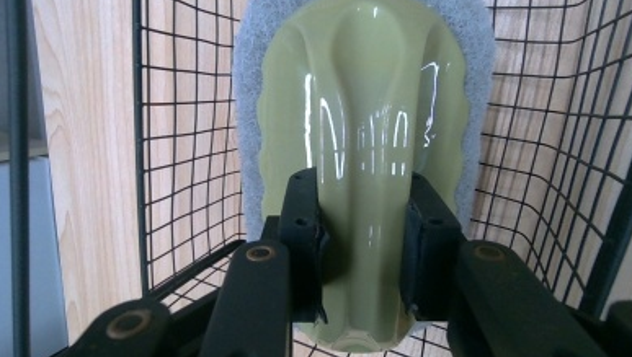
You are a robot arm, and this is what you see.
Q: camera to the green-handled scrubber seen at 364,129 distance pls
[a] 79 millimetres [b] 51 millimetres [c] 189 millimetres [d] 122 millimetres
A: [a]
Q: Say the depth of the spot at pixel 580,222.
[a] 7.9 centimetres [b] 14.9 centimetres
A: [b]
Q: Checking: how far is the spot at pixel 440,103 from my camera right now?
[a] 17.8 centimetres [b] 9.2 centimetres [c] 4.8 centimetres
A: [b]
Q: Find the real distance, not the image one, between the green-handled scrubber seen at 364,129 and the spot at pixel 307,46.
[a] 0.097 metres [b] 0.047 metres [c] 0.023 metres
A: [c]
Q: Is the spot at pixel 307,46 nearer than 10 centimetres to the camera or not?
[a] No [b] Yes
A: [b]
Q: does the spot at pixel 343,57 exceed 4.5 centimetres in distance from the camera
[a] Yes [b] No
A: [a]
